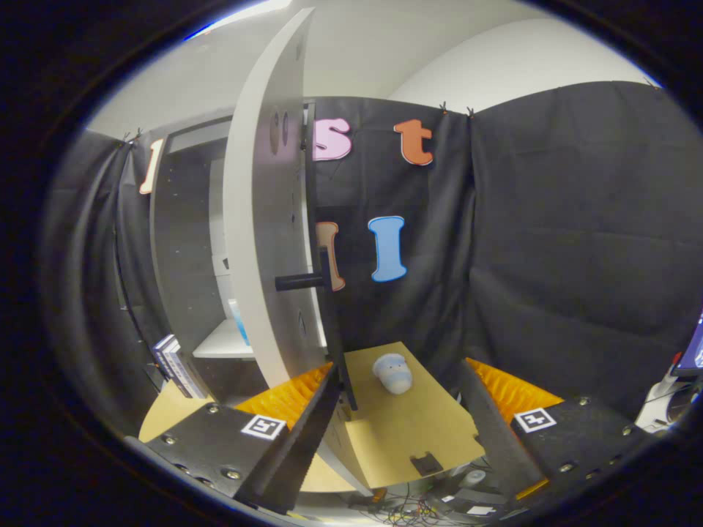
> I want to know how far pixel column 417, row 220 is from the camera.
[a] 95.4 centimeters
[b] 180.3 centimeters
a
> Depth to pixel column 374, row 358, please.
[a] 93.6 centimeters
[b] 48.0 centimeters
[c] 24.6 centimeters
a
> closer to camera: the tan tabletop at column 400, row 432 or pixel column 532, row 118?
[a] the tan tabletop at column 400, row 432
[b] pixel column 532, row 118
a
> please estimate depth for pixel column 354, row 372
[a] 50.3 centimeters
[b] 83.8 centimeters
b
